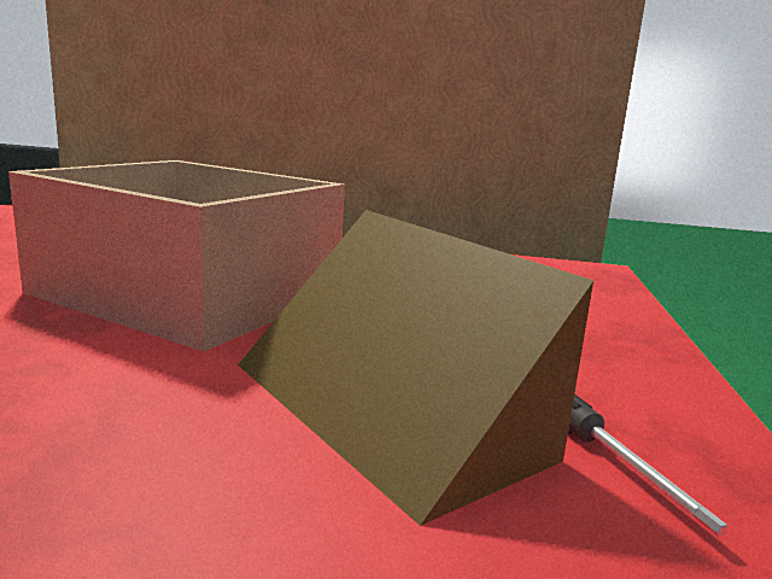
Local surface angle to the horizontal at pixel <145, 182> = 90 deg
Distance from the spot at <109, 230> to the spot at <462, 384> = 22 cm
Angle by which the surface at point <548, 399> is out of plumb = 0 deg
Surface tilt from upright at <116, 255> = 0 deg
